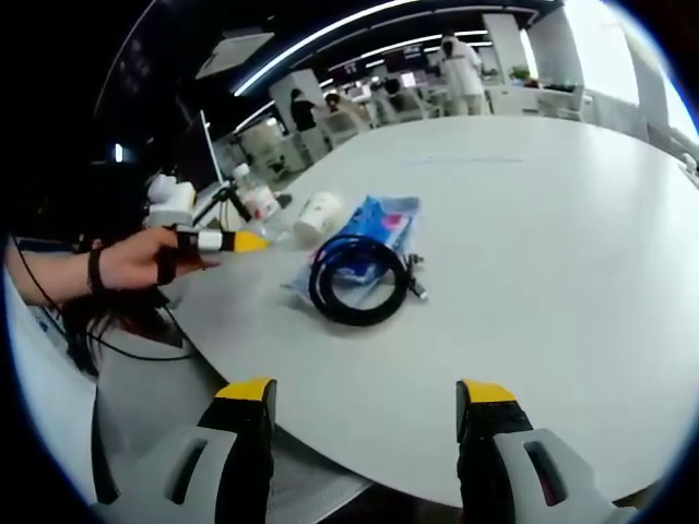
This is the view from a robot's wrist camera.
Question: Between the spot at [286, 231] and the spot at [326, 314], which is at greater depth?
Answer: the spot at [286, 231]

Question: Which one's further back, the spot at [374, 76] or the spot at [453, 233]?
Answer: the spot at [374, 76]

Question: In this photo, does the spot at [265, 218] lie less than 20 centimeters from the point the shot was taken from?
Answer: no

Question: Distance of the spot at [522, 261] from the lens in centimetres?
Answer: 21.7 centimeters

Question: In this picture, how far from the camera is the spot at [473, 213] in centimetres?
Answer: 30.6 centimeters

